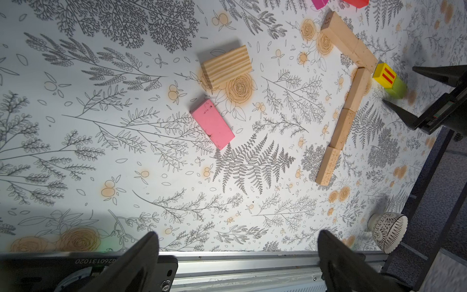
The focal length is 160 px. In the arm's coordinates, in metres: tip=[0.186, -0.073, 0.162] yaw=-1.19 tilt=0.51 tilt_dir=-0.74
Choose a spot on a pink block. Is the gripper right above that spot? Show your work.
Pink block: at (206, 114)
Where the gripper would land: (187, 159)
Error right in the image ~ 0.025 m
Error up in the image ~ 0.056 m
Image right, in the arm's axes = (cos(yaw), sin(yaw)) = (cos(-1.19), sin(-1.19)) = (0.372, -0.928)
Image up, in the arm's axes = (-sin(yaw), cos(yaw)) = (0.928, 0.372)
Move = error right * image right + error up * image up = 0.025 * (0.372, -0.928) + 0.056 * (0.928, 0.372) = (0.061, -0.002) m
New position = tip + move = (0.186, -0.073) + (0.061, -0.002) = (0.247, -0.075) m
Distance to move = sqrt(0.061**2 + (-0.002)**2) = 0.061 m
Lined up (within 0.02 m)? 0.061 >= 0.02, so no
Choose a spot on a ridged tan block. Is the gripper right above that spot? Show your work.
Ridged tan block: at (229, 65)
Where the gripper would land: (187, 159)
Error right in the image ~ 0.056 m
Error up in the image ~ 0.111 m
Image right, in the arm's axes = (cos(yaw), sin(yaw)) = (cos(-1.19), sin(-1.19)) = (0.372, -0.928)
Image up, in the arm's axes = (-sin(yaw), cos(yaw)) = (0.928, 0.372)
Move = error right * image right + error up * image up = 0.056 * (0.372, -0.928) + 0.111 * (0.928, 0.372) = (0.124, -0.011) m
New position = tip + move = (0.186, -0.073) + (0.124, -0.011) = (0.310, -0.084) m
Distance to move = sqrt(0.124**2 + (-0.011)**2) = 0.124 m
Lined up (within 0.02 m)? 0.124 >= 0.02, so no
